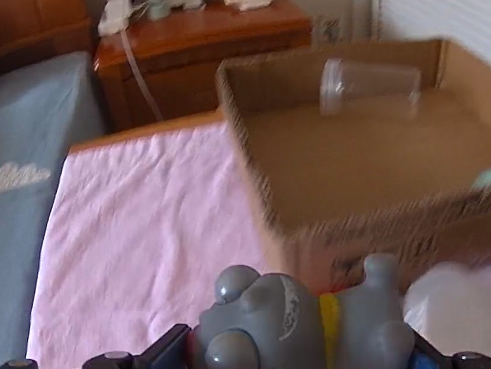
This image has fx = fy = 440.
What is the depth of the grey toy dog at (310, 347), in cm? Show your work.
Real size ≈ 6.4 cm
Edges: (188, 358), (413, 339)
Size in the image = sqrt((413 - 188)^2 + (358 - 339)^2) = 226 px
Depth = focal length * real size / size in the image = 440 * 6.4 / 226 = 12.5 cm
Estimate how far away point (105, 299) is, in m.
0.291
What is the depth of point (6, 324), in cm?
37.5
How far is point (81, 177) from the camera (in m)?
0.399
